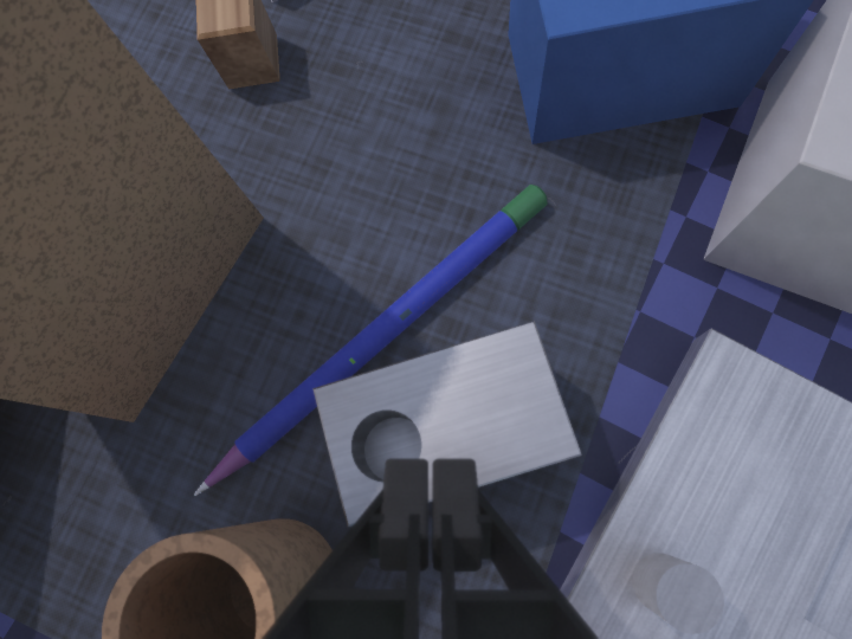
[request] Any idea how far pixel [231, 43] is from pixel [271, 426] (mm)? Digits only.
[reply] 130
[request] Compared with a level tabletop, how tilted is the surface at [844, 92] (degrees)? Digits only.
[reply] 0
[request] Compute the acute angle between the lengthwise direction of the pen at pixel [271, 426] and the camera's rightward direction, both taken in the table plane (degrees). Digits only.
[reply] 41
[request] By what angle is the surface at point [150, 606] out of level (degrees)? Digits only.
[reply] 90
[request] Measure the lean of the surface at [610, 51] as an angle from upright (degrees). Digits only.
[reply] 0
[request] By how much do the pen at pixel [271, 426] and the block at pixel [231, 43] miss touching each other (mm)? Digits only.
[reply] 96
